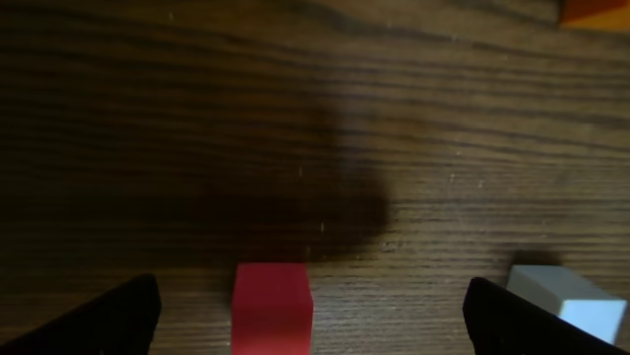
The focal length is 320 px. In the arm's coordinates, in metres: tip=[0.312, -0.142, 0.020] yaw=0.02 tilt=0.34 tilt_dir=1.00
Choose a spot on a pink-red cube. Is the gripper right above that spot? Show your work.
Pink-red cube: at (273, 306)
Where the gripper would land: (301, 263)
Gap right in the picture: about -0.010 m
Gap up in the picture: about -0.006 m
Picture right, in the arm's axes = (cos(yaw), sin(yaw)) = (cos(0.02), sin(0.02)) = (1.000, 0.020)
Picture up, in the arm's axes = (-sin(yaw), cos(yaw)) = (-0.020, 1.000)
Move = gap right * picture right + gap up * picture up = -0.010 * (1.000, 0.020) + (-0.006) * (-0.020, 1.000) = (-0.010, -0.006) m
Target = tip + move = (0.312, -0.142) + (-0.010, -0.006) = (0.302, -0.148) m
Distance to move = sqrt((-0.010)^2 + (-0.006)^2) = 0.012 m
Lined up (within 0.02 m)? 0.012 < 0.02, so yes
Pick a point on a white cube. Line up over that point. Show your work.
White cube: at (570, 302)
Where the gripper would land: (301, 263)
Gap right in the picture: about 0.098 m
Gap up in the picture: about -0.014 m
Picture right, in the arm's axes = (cos(yaw), sin(yaw)) = (cos(0.02), sin(0.02)) = (1.000, 0.020)
Picture up, in the arm's axes = (-sin(yaw), cos(yaw)) = (-0.020, 1.000)
Move = gap right * picture right + gap up * picture up = 0.098 * (1.000, 0.020) + (-0.014) * (-0.020, 1.000) = (0.098, -0.012) m
Target = tip + move = (0.312, -0.142) + (0.098, -0.012) = (0.410, -0.154) m
Distance to move = sqrt(0.098^2 + (-0.012)^2) = 0.099 m
Lined up to begin with (within 0.02 m)? 0.099 >= 0.02, so no
